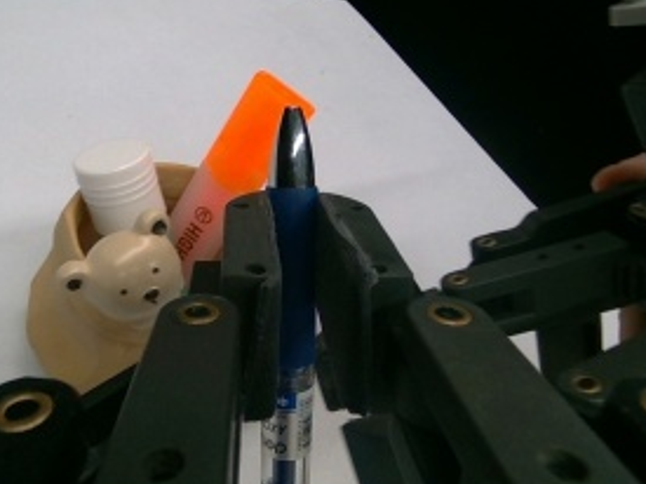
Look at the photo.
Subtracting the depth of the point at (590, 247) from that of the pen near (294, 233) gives -6.1 centimeters.
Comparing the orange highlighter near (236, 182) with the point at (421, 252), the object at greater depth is the point at (421, 252).
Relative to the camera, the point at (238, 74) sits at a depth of 38.9 centimeters.
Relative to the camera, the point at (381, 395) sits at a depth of 7.1 centimeters.
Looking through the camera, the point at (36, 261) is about 22.4 centimeters away.
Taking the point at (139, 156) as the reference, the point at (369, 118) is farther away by 28.8 centimeters.
